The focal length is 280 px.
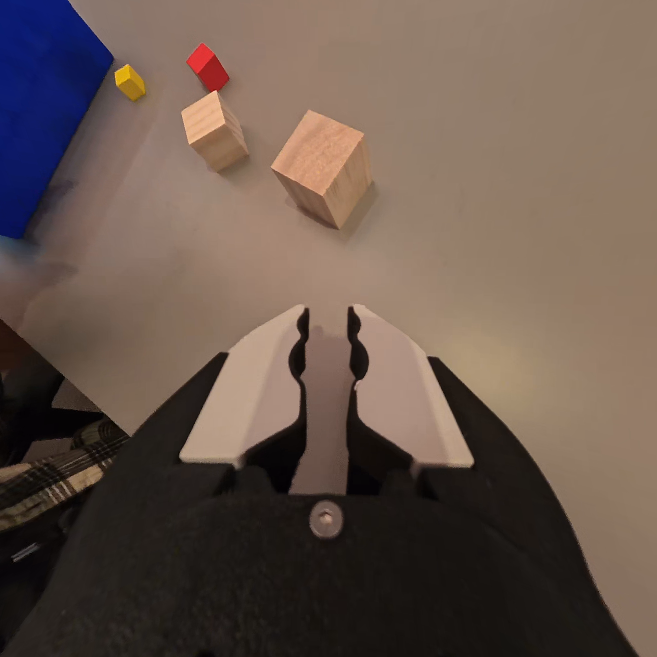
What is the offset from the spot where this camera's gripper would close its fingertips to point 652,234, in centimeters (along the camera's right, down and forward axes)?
(20.8, -5.1, 3.4)

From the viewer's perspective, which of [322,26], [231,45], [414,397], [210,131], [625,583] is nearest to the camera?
[414,397]

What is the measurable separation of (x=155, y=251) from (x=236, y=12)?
0.914 feet

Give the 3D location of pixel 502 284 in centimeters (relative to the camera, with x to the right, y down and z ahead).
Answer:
(12.5, -3.2, 19.8)

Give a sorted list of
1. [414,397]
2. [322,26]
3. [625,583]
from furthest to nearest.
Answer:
[322,26] → [625,583] → [414,397]

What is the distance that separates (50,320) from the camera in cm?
32.1

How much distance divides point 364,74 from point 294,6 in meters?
0.124

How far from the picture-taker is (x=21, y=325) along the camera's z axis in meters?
0.333

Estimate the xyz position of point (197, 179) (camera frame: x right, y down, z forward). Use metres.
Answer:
(-0.137, -0.156, 0.288)

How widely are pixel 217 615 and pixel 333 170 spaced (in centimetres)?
21.3

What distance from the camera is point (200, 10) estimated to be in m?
0.319

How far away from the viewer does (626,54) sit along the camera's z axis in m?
0.194

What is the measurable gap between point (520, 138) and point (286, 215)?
0.633 ft

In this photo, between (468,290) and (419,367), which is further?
(468,290)

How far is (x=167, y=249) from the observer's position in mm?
287

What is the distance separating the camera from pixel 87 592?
42 millimetres

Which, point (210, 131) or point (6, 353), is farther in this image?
point (6, 353)

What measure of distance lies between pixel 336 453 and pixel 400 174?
0.232 meters

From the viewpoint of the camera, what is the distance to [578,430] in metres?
0.175

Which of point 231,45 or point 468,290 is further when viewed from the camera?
point 231,45

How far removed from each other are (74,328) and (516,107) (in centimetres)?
47.0

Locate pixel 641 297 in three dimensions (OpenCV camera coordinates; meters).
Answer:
(0.198, -0.019, 0.175)

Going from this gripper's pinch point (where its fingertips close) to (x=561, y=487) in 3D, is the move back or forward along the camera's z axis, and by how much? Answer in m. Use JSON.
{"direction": "forward", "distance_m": 0.029}

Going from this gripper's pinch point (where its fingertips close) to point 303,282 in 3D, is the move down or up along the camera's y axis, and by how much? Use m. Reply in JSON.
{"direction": "up", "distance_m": 0.031}

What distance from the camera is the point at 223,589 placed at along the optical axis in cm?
4.1

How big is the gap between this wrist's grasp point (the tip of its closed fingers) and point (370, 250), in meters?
0.106

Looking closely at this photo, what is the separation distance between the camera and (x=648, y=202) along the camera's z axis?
18.0 centimetres
